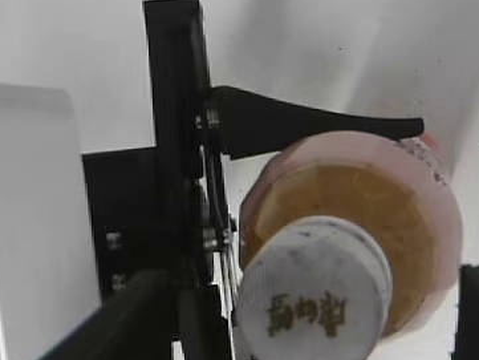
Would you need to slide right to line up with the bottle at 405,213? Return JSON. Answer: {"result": true}
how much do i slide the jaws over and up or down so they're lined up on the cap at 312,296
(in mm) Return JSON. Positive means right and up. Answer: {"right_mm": -1, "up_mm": 15}
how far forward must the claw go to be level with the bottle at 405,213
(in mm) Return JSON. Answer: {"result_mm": 19}
